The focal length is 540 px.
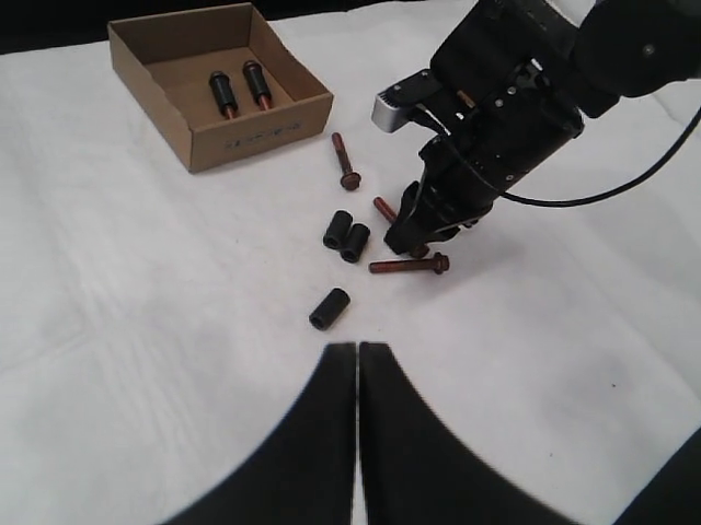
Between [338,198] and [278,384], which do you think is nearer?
[278,384]

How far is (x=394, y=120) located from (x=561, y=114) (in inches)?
4.13

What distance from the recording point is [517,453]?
1.381 ft

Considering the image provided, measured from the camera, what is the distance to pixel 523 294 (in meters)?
0.517

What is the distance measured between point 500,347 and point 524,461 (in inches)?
3.71

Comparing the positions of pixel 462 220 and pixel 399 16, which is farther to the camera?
pixel 399 16

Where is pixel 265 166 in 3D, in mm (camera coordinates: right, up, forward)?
(-82, 70, 519)

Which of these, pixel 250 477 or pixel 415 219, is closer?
pixel 250 477

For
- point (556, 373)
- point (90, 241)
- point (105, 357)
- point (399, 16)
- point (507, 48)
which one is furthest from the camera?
point (399, 16)

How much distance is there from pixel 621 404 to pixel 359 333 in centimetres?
24.0

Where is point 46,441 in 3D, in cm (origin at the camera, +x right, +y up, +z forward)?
(-18.7, -12.5, 33.6)

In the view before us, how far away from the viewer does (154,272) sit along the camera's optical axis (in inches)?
16.60

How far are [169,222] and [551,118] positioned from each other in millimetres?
305

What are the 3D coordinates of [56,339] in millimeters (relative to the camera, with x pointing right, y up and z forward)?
(-201, -69, 372)

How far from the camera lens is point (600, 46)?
0.296 m

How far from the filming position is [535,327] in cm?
49.8

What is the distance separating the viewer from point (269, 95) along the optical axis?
56.0 centimetres

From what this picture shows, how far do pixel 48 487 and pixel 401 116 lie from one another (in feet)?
1.040

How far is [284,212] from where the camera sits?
493 millimetres

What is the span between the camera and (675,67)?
280 millimetres

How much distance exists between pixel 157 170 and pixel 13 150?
0.111 m

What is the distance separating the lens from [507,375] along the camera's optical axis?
1.507ft

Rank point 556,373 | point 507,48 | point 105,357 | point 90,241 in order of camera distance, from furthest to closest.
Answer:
point 556,373 > point 90,241 > point 105,357 > point 507,48
